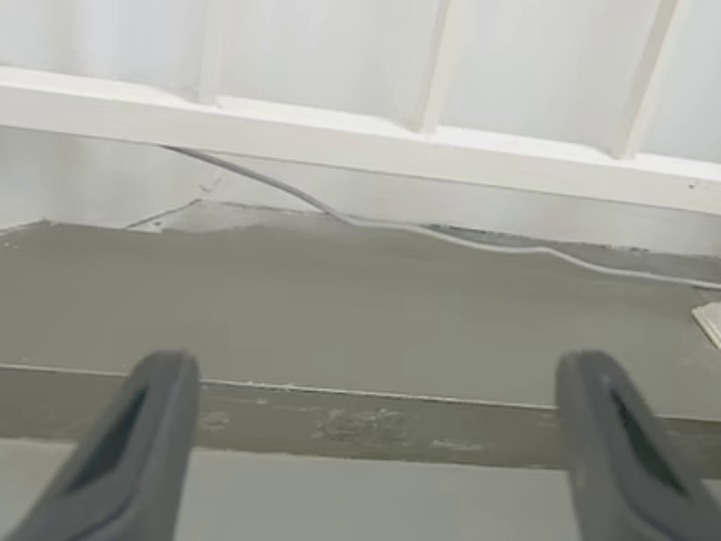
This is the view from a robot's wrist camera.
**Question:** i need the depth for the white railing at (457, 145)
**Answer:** 81.0 cm

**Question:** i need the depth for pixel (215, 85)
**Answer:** 77.4 cm

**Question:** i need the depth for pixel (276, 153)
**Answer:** 79.0 cm

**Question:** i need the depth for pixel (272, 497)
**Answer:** 74.0 cm

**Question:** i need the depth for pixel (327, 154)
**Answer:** 80.1 cm

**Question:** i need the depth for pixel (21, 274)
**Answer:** 83.9 cm

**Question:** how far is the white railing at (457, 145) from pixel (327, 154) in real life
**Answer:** 11.6 cm

